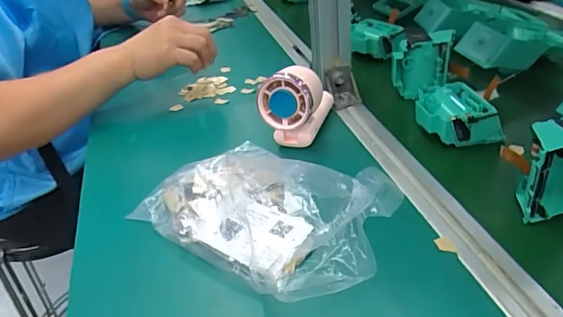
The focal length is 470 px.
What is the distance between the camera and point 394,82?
596mm

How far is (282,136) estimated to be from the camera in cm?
51.1

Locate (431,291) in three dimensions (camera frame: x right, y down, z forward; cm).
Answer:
(11.0, 9.8, 34.9)

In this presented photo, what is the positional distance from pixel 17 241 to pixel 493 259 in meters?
0.764

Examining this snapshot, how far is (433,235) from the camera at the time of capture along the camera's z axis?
38.6 cm

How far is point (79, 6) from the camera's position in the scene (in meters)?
0.810

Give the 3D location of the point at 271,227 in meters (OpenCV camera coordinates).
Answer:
(-0.009, 0.059, 0.400)

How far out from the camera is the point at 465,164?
1.650 ft

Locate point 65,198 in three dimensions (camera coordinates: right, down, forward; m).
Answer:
(-0.346, 0.064, 0.756)

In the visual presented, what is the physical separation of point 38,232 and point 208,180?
0.500 m

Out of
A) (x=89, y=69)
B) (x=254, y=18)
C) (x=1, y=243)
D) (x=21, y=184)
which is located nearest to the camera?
(x=89, y=69)

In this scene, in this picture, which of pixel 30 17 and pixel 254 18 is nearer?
pixel 30 17

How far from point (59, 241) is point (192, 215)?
0.519 metres

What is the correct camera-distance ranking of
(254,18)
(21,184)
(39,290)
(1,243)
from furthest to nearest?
(39,290) → (254,18) → (1,243) → (21,184)

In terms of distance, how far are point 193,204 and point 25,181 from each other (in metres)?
0.437

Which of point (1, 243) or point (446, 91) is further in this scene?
point (1, 243)

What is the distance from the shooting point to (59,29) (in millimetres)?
691

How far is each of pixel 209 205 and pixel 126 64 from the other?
0.264 metres

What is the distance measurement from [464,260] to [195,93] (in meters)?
0.429

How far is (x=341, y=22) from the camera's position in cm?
58.4

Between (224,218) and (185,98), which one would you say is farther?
(185,98)

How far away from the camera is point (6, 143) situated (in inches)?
21.93

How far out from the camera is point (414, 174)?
0.462 m
